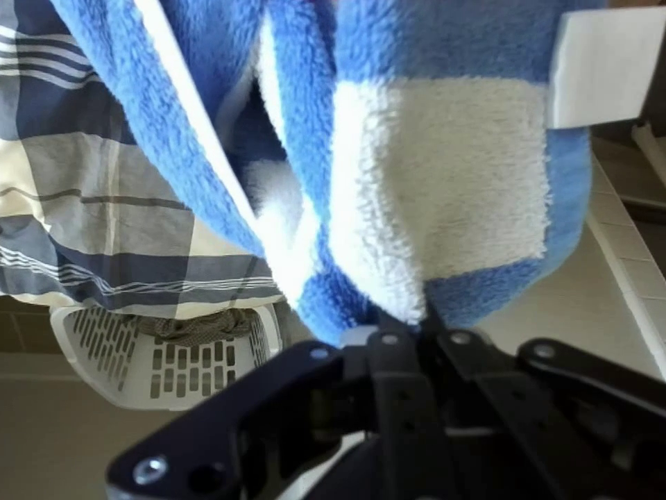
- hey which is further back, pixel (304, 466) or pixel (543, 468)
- Pixel (304, 466)
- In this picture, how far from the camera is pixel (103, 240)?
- Around 527 mm
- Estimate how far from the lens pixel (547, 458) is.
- Around 80 mm
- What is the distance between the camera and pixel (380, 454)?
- Around 84 mm
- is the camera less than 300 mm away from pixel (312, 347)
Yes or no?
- Yes
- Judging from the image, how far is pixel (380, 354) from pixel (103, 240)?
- Around 481 mm
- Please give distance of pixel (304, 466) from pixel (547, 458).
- Around 55 mm
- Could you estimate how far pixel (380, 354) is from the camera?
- Around 120 mm
